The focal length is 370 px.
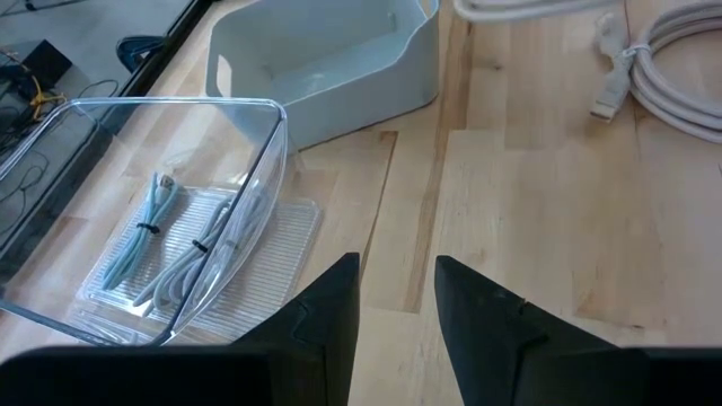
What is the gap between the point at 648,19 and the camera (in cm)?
31.2

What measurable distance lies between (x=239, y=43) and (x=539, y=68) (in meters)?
0.28

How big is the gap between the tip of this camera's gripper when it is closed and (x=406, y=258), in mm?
152

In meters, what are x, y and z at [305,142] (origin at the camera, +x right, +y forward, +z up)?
(-0.053, 0.329, 0.058)

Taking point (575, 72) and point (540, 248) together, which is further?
point (575, 72)

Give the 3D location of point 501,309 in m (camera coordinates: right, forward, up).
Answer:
(0.027, 0.071, -0.020)

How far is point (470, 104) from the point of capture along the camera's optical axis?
0.32m

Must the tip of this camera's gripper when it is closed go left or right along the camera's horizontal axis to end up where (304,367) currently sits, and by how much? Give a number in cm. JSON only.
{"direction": "left", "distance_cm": 1.8}

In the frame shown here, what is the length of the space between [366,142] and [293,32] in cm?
15.6

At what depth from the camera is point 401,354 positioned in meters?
0.23

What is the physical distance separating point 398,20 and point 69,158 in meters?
0.41

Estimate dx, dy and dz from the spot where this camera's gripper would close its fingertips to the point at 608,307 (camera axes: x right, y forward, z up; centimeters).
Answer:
(13.1, 10.0, -3.9)

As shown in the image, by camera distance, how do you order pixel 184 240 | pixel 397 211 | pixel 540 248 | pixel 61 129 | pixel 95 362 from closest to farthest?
1. pixel 95 362
2. pixel 540 248
3. pixel 397 211
4. pixel 184 240
5. pixel 61 129

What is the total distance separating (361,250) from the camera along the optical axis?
0.894ft

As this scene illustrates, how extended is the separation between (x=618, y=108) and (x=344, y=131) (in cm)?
21.9

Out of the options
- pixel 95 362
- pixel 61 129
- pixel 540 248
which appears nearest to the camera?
pixel 95 362

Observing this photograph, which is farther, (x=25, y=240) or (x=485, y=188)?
(x=25, y=240)

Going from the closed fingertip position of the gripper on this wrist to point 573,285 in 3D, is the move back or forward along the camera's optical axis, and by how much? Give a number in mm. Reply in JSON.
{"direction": "forward", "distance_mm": 111}

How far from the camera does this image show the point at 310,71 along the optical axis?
403 mm

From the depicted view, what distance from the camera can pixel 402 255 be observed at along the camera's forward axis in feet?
0.86

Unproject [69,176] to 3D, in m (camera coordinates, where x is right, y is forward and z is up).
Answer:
(-0.336, 0.412, 0.034)

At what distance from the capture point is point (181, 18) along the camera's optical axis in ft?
1.77

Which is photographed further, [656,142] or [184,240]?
[184,240]

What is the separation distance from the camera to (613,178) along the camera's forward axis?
0.25 meters

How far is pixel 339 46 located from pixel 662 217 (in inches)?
13.09

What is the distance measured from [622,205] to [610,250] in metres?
0.03

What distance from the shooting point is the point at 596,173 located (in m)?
0.25
